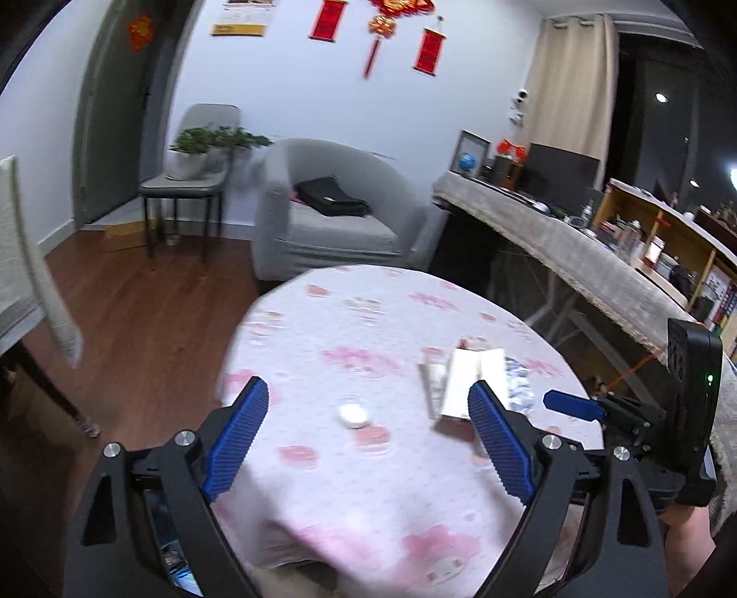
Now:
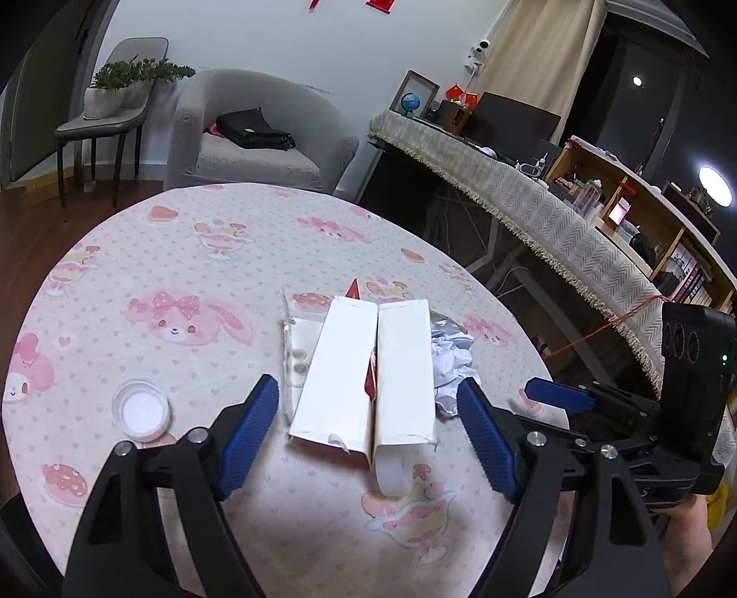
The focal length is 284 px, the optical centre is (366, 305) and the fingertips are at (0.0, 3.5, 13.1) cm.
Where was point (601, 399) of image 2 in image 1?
[610, 409]
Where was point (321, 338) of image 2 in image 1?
[452, 371]
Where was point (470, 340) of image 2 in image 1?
[528, 372]
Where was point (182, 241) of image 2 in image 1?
[341, 313]
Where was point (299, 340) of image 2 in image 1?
[434, 375]
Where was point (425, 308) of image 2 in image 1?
[501, 354]
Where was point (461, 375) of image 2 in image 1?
[522, 391]
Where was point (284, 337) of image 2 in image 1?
[426, 374]
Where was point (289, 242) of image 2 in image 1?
[409, 313]
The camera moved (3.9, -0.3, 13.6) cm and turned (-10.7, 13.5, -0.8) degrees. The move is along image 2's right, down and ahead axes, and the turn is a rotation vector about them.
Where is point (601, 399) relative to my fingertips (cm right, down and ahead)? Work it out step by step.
In image 1: (610, 409)
Lens distortion: too large to triangulate
Depth by eye ≈ 14.8 cm
Right of the camera ≈ 17.5 cm
Down from the camera ≈ 7.0 cm
From the fingertips = (right, down, depth) − fingertips = (17.5, 7.0, 14.8) − (0.0, 3.5, 13.1) = (17.5, 3.5, 1.7) cm
Is that point where the fingertips would close? no
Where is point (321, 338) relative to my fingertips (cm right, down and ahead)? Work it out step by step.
In image 1: (452, 371)
Lens distortion: too large to triangulate
Depth by eye ≈ 13.2 cm
Right of the camera = (x − centre x) × depth / focal length = (321 − 366) × 13.2 / 284 = -2.1 cm
Down from the camera = (y − centre y) × depth / focal length = (338 − 305) × 13.2 / 284 = 1.5 cm
From the fingertips = (right, down, depth) − fingertips = (-2.1, 1.5, 13.2) − (0.0, 3.5, 13.1) = (-2.1, -2.0, 0.1) cm
Is that point where the fingertips would close? maybe
